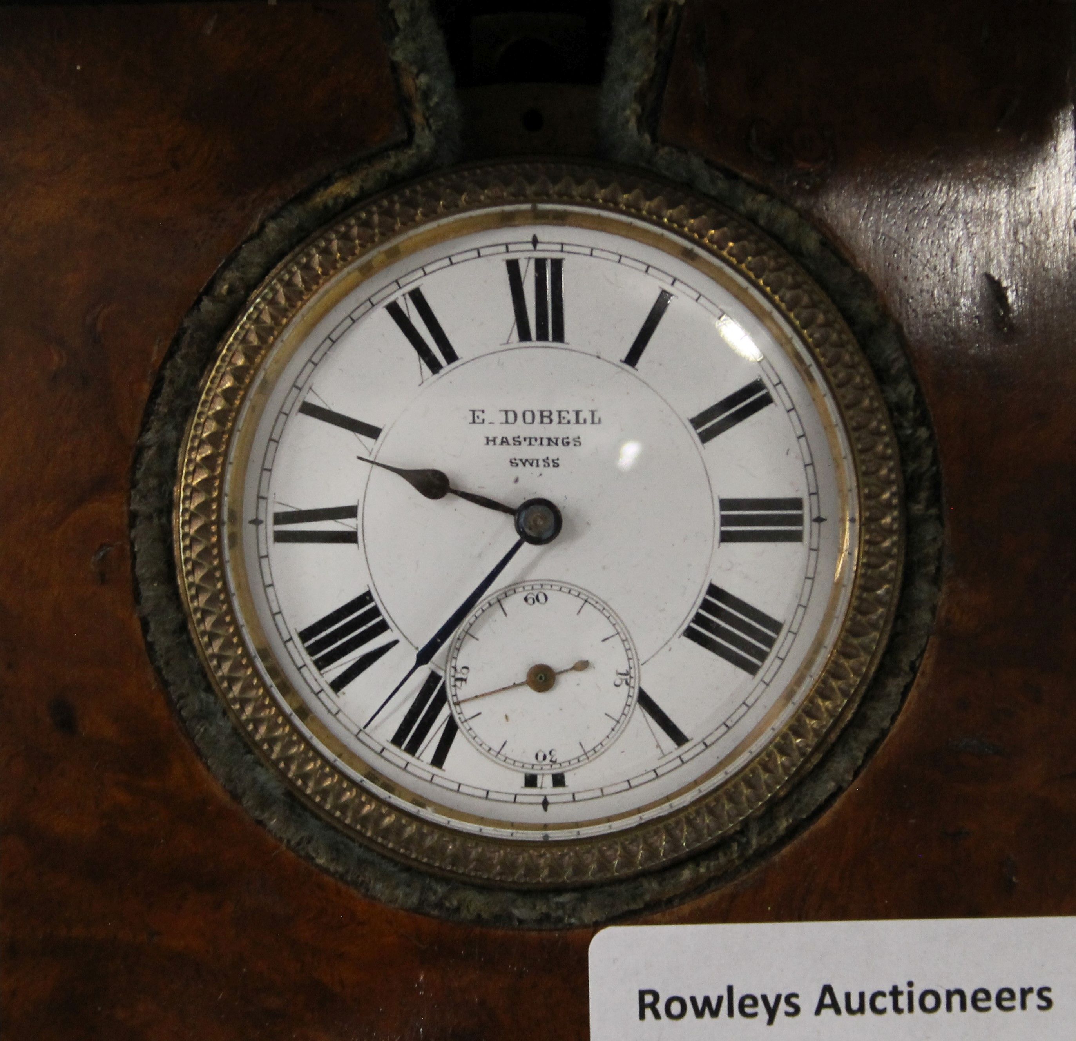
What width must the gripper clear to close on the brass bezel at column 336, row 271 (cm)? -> ~6.9 centimeters
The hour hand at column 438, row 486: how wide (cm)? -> ~0.3 centimeters
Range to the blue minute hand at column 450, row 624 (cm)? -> ~13.7 centimeters
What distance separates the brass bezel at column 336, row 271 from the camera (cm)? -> ~13.7 centimeters
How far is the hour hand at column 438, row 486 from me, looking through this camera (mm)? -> ~135 millimeters
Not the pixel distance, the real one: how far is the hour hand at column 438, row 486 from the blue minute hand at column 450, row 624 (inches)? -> ~0.5 inches
